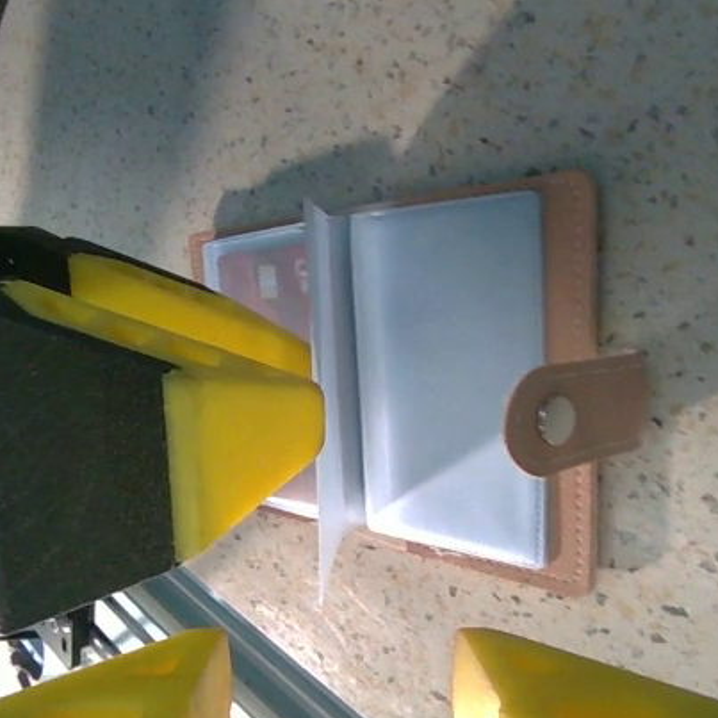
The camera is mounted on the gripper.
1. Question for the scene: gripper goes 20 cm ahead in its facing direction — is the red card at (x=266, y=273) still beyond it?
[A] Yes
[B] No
[B]
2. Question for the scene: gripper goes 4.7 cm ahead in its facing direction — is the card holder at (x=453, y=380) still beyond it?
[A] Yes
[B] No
[A]
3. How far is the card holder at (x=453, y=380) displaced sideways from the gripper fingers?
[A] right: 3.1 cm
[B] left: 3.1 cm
[A]
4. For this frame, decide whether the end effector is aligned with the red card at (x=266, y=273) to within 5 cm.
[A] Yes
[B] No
[A]
